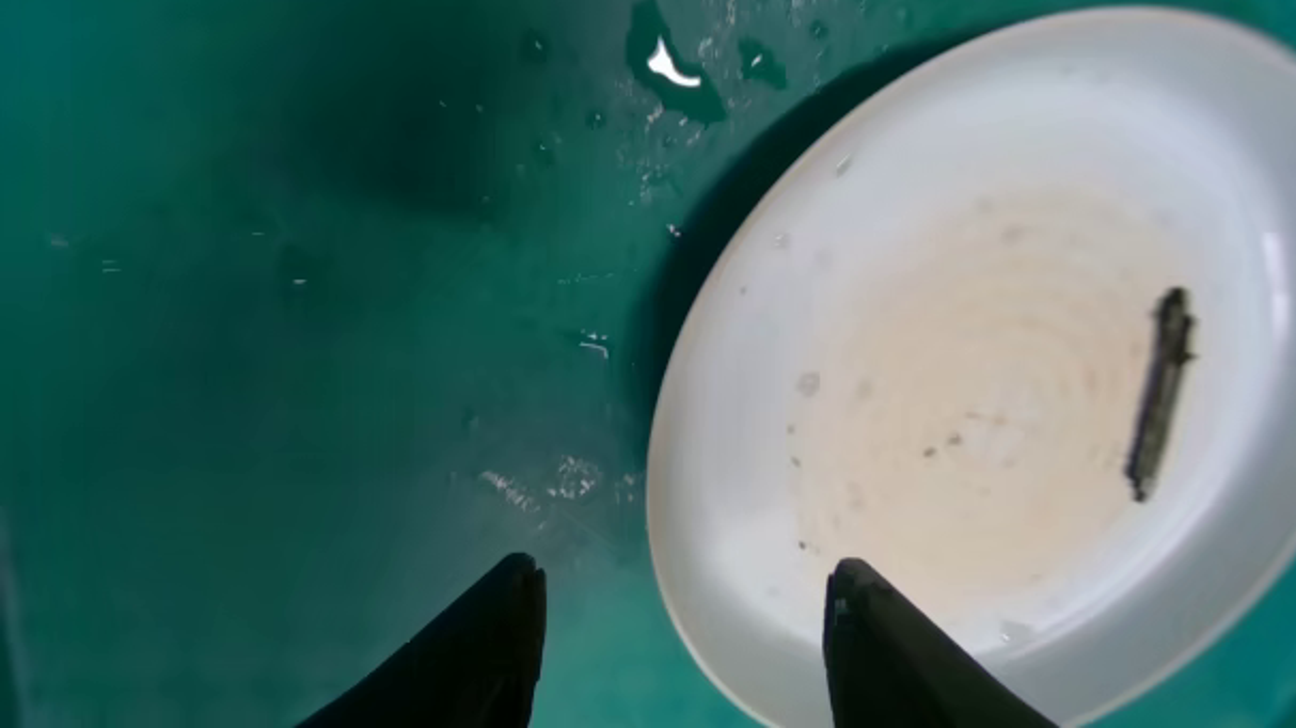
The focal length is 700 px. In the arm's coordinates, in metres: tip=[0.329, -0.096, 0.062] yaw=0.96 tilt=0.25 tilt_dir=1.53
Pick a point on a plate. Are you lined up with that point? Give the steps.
Plate: at (1107, 161)
Going straight down, the gripper lands at: (620, 403)
Offset right in the image ≈ 0.115 m
Offset up in the image ≈ 0.052 m
Image right, in the arm's axes = (cos(yaw), sin(yaw)) = (cos(0.96), sin(0.96)) = (0.574, 0.819)
Image up, in the arm's axes = (-sin(yaw), cos(yaw)) = (-0.819, 0.574)
Move = offset right * image right + offset up * image up = 0.115 * (0.574, 0.819) + 0.052 * (-0.819, 0.574) = (0.023, 0.124) m
Target = tip + move = (0.329, -0.096) + (0.023, 0.124) = (0.352, 0.028) m
Length of the move = sqrt(0.023^2 + 0.124^2) = 0.126 m
Lined up (within 0.02 m)? 0.126 >= 0.02, so no
